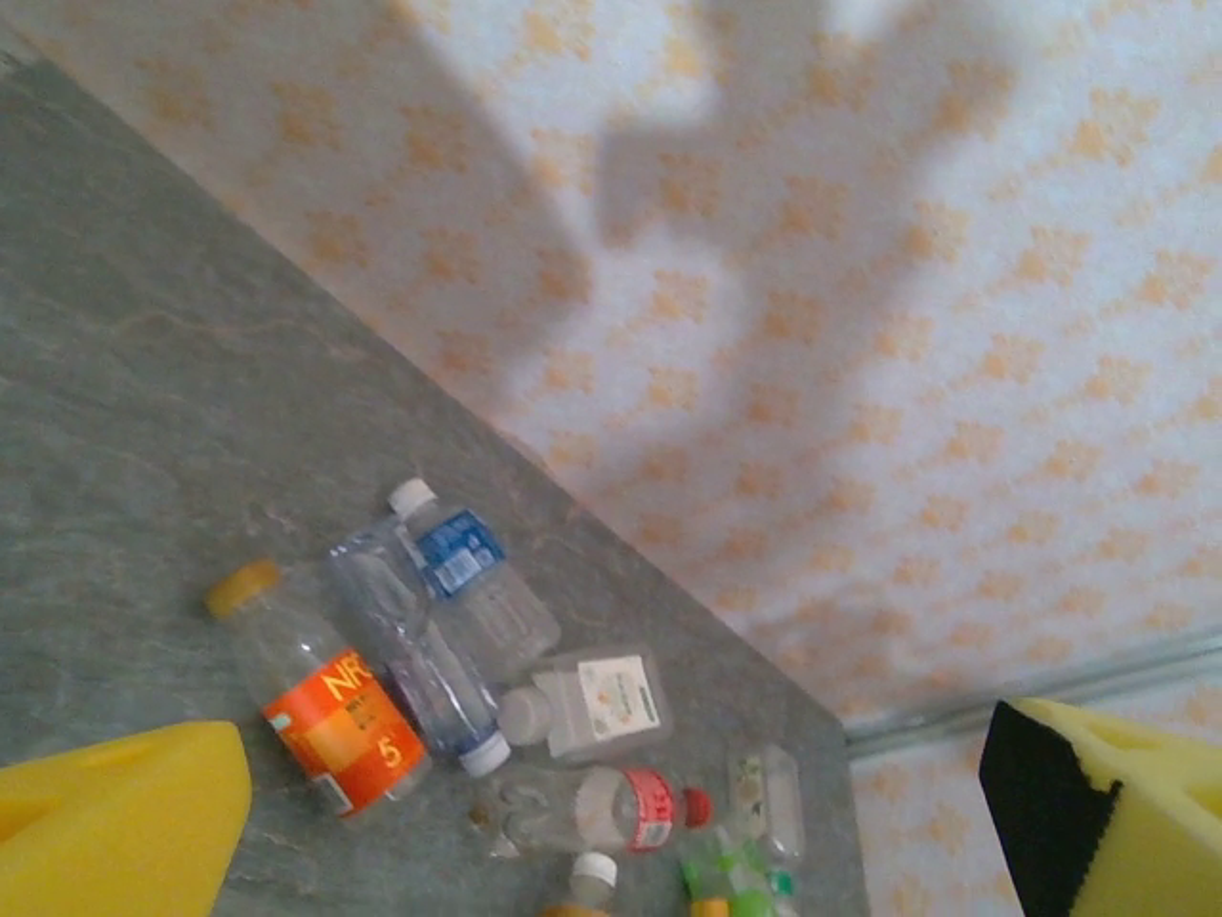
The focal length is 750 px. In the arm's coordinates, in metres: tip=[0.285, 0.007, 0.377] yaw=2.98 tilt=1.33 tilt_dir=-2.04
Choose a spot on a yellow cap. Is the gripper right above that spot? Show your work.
Yellow cap: pixel (256, 577)
Spot straight below the gripper: left of the picture
Error right in the picture ≈ 0.075 m
Error up in the picture ≈ 0.195 m
Picture right, in the arm's axes = (cos(yaw), sin(yaw)) = (cos(2.98), sin(2.98)) = (-0.987, 0.161)
Picture up, in the arm's axes = (-sin(yaw), cos(yaw)) = (-0.161, -0.987)
Move = error right * picture right + error up * picture up = 0.075 * (-0.987, 0.161) + 0.195 * (-0.161, -0.987) = (-0.105, -0.180) m
Target = tip + move = (0.285, 0.007) + (-0.105, -0.180) = (0.180, -0.173) m
Length of the move = sqrt((-0.105)^2 + (-0.180)^2) = 0.208 m
Lined up (within 0.02 m)? 0.208 >= 0.02, so no
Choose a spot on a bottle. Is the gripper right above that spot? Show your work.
Bottle: pixel (312, 682)
Spot straight below the gripper: left of the picture
Error right in the picture ≈ 0.119 m
Error up in the picture ≈ 0.145 m
Picture right, in the arm's axes = (cos(yaw), sin(yaw)) = (cos(2.98), sin(2.98)) = (-0.987, 0.161)
Picture up, in the arm's axes = (-sin(yaw), cos(yaw)) = (-0.161, -0.987)
Move = error right * picture right + error up * picture up = 0.119 * (-0.987, 0.161) + 0.145 * (-0.161, -0.987) = (-0.141, -0.124) m
Target = tip + move = (0.285, 0.007) + (-0.141, -0.124) = (0.144, -0.117) m
Length of the move = sqrt((-0.141)^2 + (-0.124)^2) = 0.188 m
Lined up (within 0.02 m)? 0.188 >= 0.02, so no
